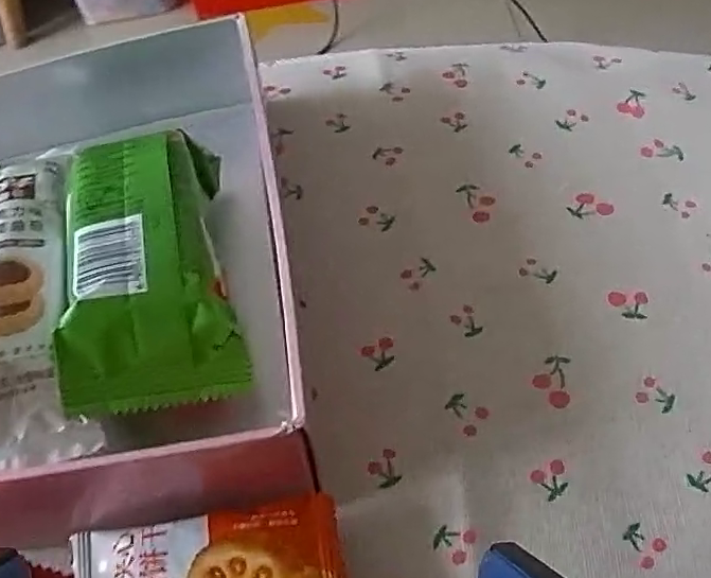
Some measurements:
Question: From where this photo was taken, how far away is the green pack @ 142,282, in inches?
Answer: 8.4 inches

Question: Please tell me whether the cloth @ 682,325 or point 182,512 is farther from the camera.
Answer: the cloth @ 682,325

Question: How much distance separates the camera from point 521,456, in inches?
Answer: 8.6 inches

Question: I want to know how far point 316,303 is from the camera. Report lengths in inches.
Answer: 10.3 inches

